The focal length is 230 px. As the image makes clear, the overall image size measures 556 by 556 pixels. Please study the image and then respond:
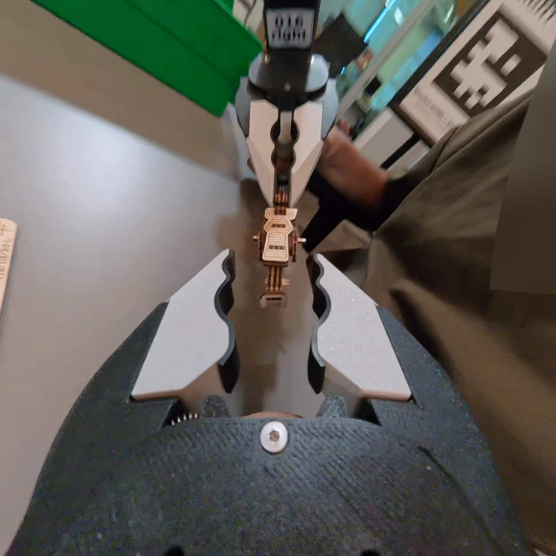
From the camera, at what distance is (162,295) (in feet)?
0.499

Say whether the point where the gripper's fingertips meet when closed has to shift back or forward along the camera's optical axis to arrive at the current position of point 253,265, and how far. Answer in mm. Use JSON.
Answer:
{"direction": "forward", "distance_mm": 70}

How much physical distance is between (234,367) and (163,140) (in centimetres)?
25.3

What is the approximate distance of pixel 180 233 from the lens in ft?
0.617

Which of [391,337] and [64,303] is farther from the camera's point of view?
[64,303]

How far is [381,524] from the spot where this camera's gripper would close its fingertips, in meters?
0.128

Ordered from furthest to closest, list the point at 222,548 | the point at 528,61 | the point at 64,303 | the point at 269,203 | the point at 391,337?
1. the point at 528,61
2. the point at 269,203
3. the point at 64,303
4. the point at 391,337
5. the point at 222,548

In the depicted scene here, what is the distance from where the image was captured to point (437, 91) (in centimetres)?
57.0

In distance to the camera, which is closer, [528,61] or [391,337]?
[391,337]

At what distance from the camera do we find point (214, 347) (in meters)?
0.075

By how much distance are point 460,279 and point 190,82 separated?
0.378 meters

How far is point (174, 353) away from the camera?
0.073 meters

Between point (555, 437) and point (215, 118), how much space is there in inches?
17.64

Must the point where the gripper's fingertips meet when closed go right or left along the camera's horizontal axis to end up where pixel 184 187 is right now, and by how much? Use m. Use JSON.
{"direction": "left", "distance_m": 0.087}

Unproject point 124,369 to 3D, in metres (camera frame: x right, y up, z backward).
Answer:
(-0.045, -0.027, -0.068)

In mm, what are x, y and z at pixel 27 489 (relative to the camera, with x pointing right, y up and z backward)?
(-90, -76, -83)

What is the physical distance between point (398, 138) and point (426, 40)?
93.51 inches

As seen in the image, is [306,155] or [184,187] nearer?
[306,155]

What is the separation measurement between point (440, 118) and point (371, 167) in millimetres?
416

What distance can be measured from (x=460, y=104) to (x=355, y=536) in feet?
2.680

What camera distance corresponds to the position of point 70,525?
0.039 meters

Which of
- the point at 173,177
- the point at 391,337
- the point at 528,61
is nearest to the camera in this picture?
the point at 391,337

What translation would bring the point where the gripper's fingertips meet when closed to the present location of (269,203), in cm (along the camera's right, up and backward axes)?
(-0.7, 4.5, -3.2)

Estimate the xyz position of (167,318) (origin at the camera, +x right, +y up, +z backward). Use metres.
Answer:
(-0.041, -0.015, -0.086)

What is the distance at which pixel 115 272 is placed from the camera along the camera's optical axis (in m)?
0.141

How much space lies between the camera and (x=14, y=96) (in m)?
0.158

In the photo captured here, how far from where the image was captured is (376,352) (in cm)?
7.3
